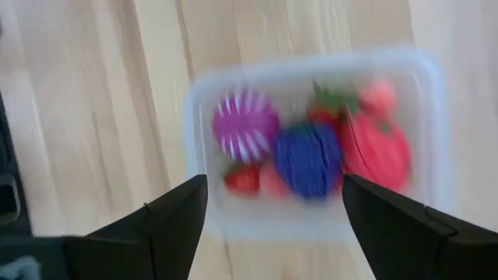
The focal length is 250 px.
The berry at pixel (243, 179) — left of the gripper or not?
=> yes
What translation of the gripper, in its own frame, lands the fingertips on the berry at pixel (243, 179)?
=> left by 1.6 cm; down by 4.5 cm; forward by 8.5 cm
